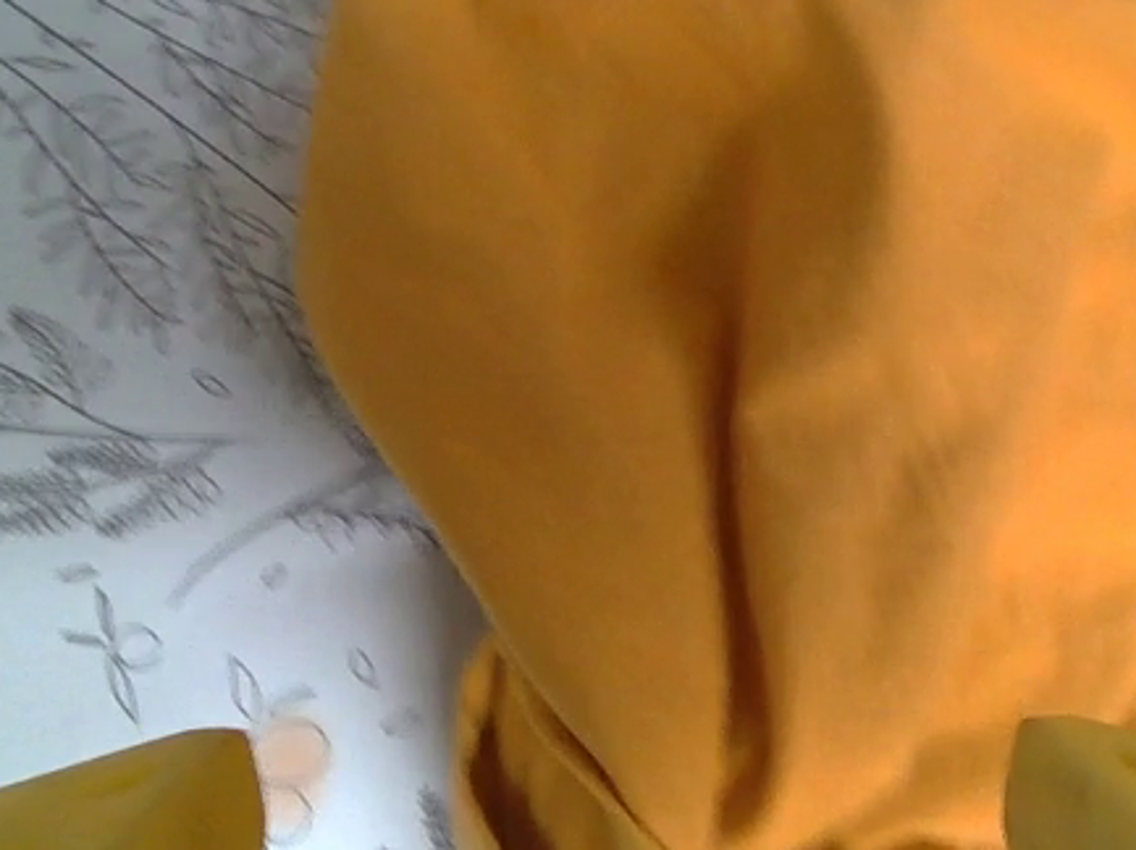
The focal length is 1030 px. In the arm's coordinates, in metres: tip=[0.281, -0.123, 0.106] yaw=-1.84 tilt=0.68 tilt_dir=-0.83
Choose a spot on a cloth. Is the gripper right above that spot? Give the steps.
Cloth: pixel (872, 261)
Spot straight below the gripper: (421, 647)
Gap right in the picture ≈ 0.049 m
Gap up in the picture ≈ 0.058 m
Picture right, in the arm's axes = (cos(yaw), sin(yaw)) = (cos(-1.84), sin(-1.84)) = (-0.266, -0.964)
Picture up, in the arm's axes = (-sin(yaw), cos(yaw)) = (0.964, -0.266)
Move = gap right × picture right + gap up × picture up = 0.049 × (-0.266, -0.964) + 0.058 × (0.964, -0.266) = (0.043, -0.063) m
Goal = tip + move = (0.281, -0.123) + (0.043, -0.063) = (0.324, -0.186) m
Distance to move = √(0.043² + (-0.063)²) = 0.076 m
Lined up (within 0.02 m)? 0.076 ≥ 0.02, so no
